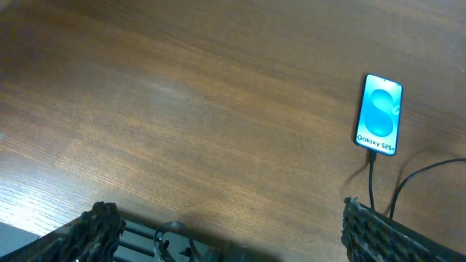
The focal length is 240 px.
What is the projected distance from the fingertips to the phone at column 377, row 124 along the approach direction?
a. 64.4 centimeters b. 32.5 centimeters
b. 32.5 centimeters
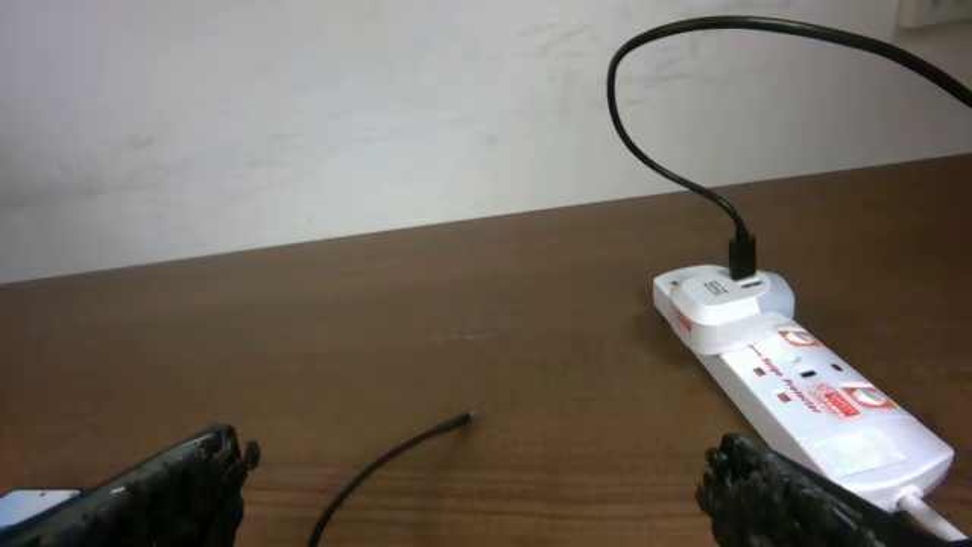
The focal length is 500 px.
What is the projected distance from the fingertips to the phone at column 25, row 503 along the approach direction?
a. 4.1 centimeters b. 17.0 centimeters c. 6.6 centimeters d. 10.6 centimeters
b. 17.0 centimeters
